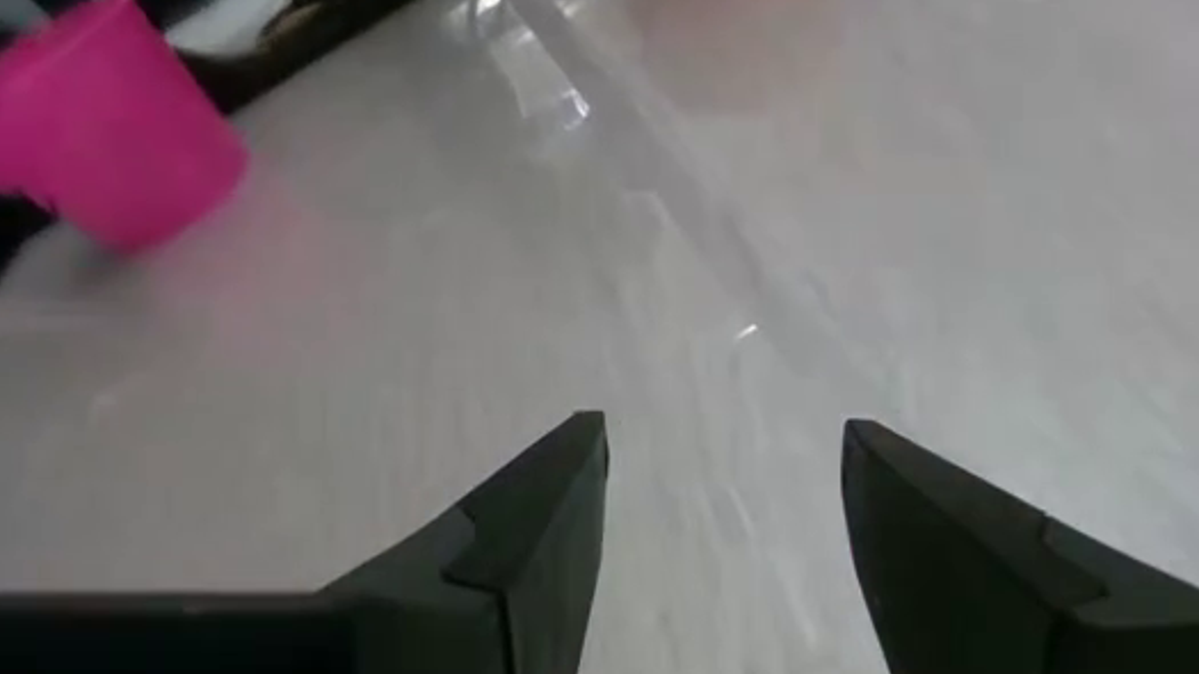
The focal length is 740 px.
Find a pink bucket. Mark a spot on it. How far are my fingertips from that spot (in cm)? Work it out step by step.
Where the fingertips would meet: pixel (731, 442), depth ~ 10.9 cm
Pink bucket: pixel (99, 119), depth ~ 42.2 cm
Ahead = object depth - fingertip depth = 42.2 - 10.9 = 31.3 cm
Right of the fingertips ~ -33.4 cm
Down from the fingertips ~ -13.2 cm
Distance = sqrt(ahead**2 + right**2 + down**2) = sqrt(31.3**2 + (-33.4)**2 + (-13.2)**2) = 47.6 cm
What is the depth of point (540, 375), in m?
0.260
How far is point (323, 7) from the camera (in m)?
0.616
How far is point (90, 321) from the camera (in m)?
0.453
